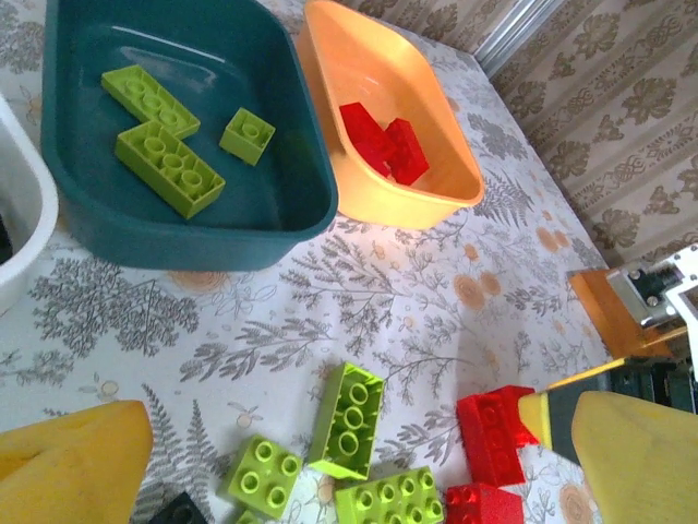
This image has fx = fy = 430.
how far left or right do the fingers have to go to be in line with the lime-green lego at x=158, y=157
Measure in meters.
Just about 0.130 meters to the left.
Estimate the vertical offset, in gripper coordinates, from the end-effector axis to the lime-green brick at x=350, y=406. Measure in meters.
It's 0.123 meters down in the gripper's frame.
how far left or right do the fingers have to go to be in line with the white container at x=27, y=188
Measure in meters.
Just about 0.152 meters to the left.
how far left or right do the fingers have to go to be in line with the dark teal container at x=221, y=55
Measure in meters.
Just about 0.120 meters to the left.
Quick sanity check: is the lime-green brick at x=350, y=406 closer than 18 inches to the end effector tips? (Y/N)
Y
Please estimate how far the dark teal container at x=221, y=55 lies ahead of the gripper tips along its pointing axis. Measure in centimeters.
34.9 centimeters in the pointing direction.
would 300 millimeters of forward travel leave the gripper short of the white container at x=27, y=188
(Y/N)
N
